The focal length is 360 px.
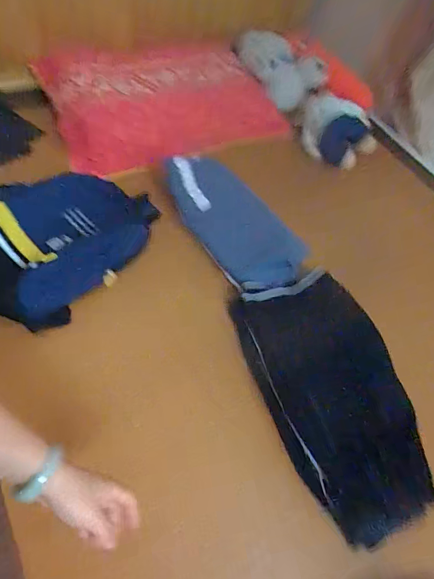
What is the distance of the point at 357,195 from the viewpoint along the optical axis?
1.125m

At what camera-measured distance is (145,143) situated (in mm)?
907

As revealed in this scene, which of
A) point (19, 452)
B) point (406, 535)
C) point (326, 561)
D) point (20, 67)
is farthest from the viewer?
point (20, 67)

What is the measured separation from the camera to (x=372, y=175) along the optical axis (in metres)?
1.078

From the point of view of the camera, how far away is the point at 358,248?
3.989ft

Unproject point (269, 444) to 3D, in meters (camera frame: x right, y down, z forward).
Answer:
(0.100, 0.295, 0.677)

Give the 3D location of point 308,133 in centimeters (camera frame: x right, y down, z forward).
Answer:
(26.6, -45.0, 103.1)

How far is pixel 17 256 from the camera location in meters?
0.714

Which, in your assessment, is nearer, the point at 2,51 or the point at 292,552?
the point at 292,552

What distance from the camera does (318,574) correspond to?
21.96 inches

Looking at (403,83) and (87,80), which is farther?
(403,83)

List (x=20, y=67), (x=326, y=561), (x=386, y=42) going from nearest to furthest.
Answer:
1. (x=326, y=561)
2. (x=20, y=67)
3. (x=386, y=42)

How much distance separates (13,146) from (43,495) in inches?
37.91

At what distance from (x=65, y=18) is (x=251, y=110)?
489 mm

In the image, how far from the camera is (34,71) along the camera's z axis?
90.1 centimetres

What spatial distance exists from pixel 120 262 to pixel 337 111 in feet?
2.456

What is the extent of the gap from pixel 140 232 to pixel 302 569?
710 millimetres

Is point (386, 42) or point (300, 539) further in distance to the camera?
point (386, 42)

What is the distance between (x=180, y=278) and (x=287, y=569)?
580 mm

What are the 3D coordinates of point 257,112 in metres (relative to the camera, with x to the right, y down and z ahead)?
(0.114, -0.498, 1.001)

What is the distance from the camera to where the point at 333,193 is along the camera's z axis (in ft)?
3.718

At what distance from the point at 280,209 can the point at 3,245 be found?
81.4cm

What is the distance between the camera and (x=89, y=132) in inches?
37.17
